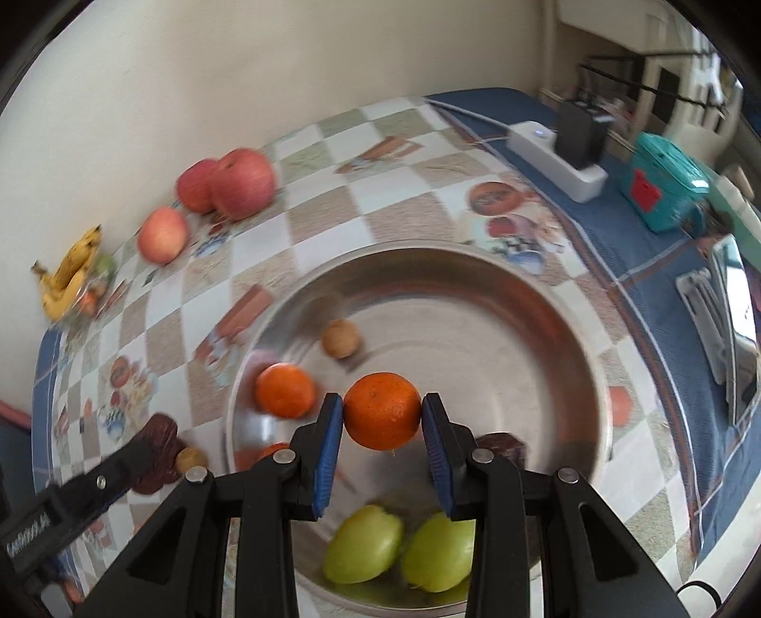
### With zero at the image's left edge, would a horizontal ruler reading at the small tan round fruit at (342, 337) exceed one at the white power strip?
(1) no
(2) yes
1

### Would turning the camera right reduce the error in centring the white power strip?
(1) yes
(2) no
1

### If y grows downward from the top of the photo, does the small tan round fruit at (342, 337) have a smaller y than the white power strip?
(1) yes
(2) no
2

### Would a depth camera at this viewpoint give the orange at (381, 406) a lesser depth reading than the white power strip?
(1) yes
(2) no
1

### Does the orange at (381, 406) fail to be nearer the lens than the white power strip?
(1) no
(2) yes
1

